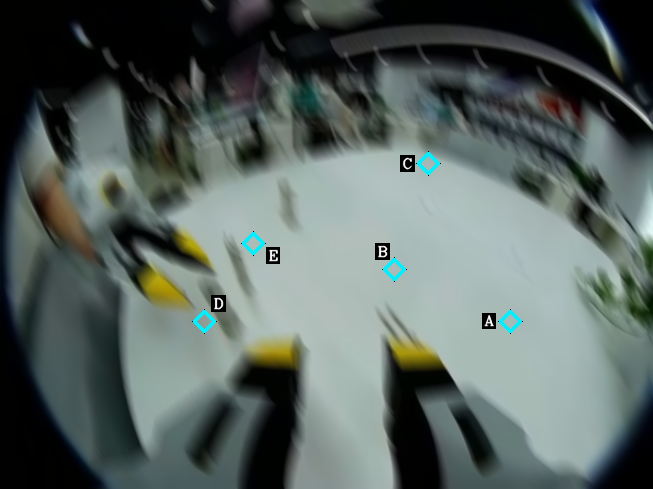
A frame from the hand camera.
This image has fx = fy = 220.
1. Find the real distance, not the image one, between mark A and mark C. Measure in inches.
26.5
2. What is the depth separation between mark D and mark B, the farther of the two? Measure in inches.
3.0
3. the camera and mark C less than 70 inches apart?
yes
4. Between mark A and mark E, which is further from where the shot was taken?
mark E
